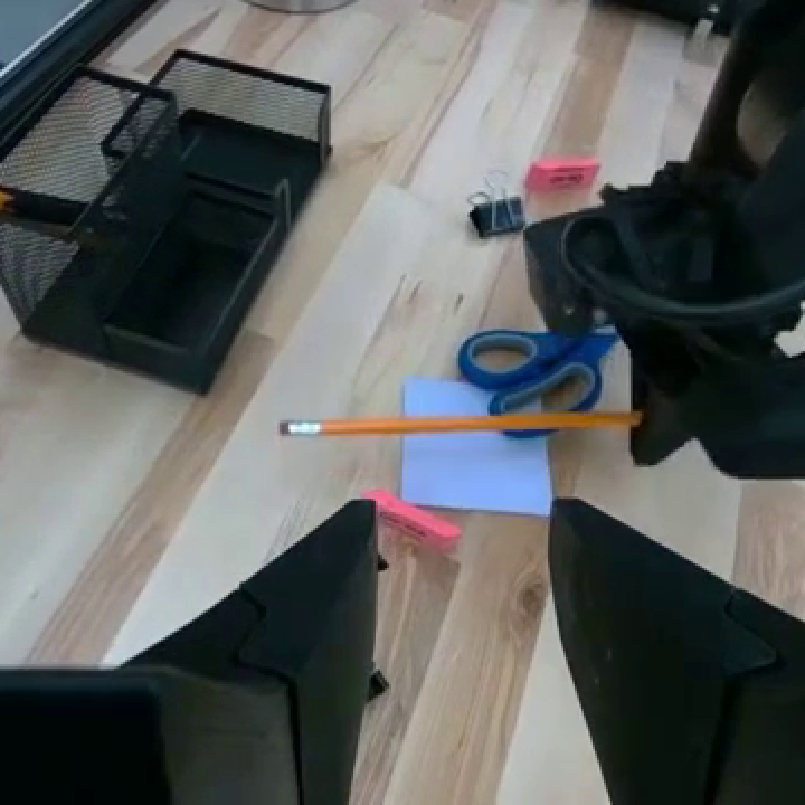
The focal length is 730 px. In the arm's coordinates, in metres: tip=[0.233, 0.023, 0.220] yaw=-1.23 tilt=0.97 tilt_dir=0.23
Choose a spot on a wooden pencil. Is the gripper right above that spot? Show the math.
Wooden pencil: at (455, 421)
Going straight down, the gripper lands at: (339, 779)
Gap right in the image ≈ 0.052 m
Gap up in the image ≈ 0.169 m
Image right, in the arm's axes = (cos(yaw), sin(yaw)) = (cos(-1.23), sin(-1.23)) = (0.334, -0.942)
Image up, in the arm's axes = (-sin(yaw), cos(yaw)) = (0.942, 0.334)
Move = gap right × image right + gap up × image up = 0.052 × (0.334, -0.942) + 0.169 × (0.942, 0.334) = (0.177, 0.007) m
New position = tip + move = (0.233, 0.023) + (0.177, 0.007) = (0.410, 0.030) m
Distance to move = √(0.177² + 0.007²) = 0.177 m
Lined up (within 0.02 m)? 0.177 ≥ 0.02, so no
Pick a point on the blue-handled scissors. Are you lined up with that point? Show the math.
Blue-handled scissors: at (540, 372)
Going straight down, the gripper lands at: (339, 779)
Gap right in the image ≈ 0.100 m
Gap up in the image ≈ 0.205 m
Image right, in the arm's axes = (cos(yaw), sin(yaw)) = (cos(-1.23), sin(-1.23)) = (0.334, -0.942)
Image up, in the arm's axes = (-sin(yaw), cos(yaw)) = (0.942, 0.334)
Move = gap right × image right + gap up × image up = 0.100 × (0.334, -0.942) + 0.205 × (0.942, 0.334) = (0.227, -0.026) m
New position = tip + move = (0.233, 0.023) + (0.227, -0.026) = (0.460, -0.003) m
Distance to move = √(0.227² + (-0.026)²) = 0.228 m
Lined up (within 0.02 m)? 0.228 ≥ 0.02, so no
